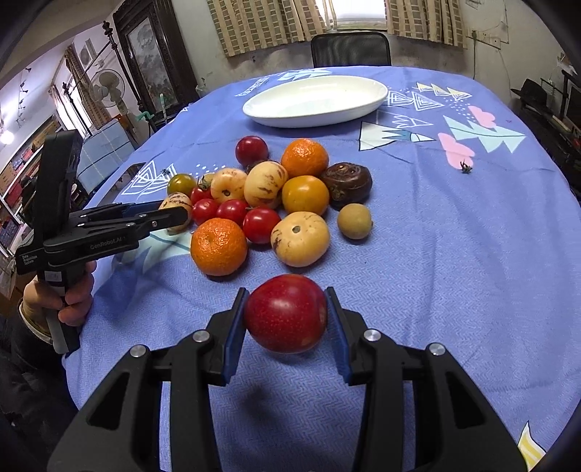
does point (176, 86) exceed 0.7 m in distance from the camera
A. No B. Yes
B

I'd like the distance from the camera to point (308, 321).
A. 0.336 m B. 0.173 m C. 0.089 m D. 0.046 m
C

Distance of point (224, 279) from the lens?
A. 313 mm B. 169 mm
B

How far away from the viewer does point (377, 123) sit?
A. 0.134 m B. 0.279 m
B

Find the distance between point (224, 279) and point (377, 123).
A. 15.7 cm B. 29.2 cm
B

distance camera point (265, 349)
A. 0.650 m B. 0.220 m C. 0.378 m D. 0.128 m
D

